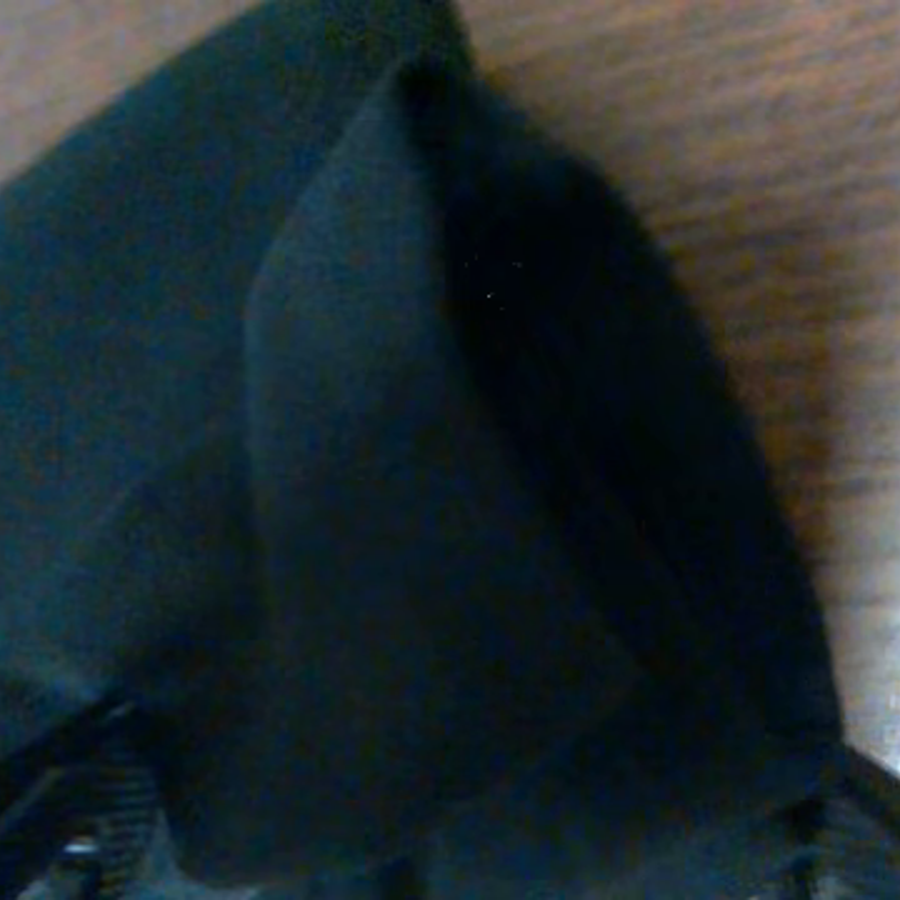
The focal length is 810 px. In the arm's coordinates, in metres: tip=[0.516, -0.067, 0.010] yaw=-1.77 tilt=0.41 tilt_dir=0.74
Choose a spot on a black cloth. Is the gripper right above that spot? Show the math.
Black cloth: at (258, 453)
Where the gripper would land: (436, 743)
Gap right in the picture ≈ -0.024 m
Gap up in the picture ≈ 0.032 m
Picture right, in the arm's axes = (cos(yaw), sin(yaw)) = (cos(-1.77), sin(-1.77)) = (-0.198, -0.980)
Picture up, in the arm's axes = (-sin(yaw), cos(yaw)) = (0.980, -0.198)
Move = gap right × picture right + gap up × picture up = -0.024 × (-0.198, -0.980) + 0.032 × (0.980, -0.198) = (0.036, 0.017) m
Goal = tip + move = (0.516, -0.067) + (0.036, 0.017) = (0.552, -0.050) m
Distance to move = √(0.036² + 0.017²) = 0.040 m
Lined up (within 0.02 m)? 0.040 ≥ 0.02, so no
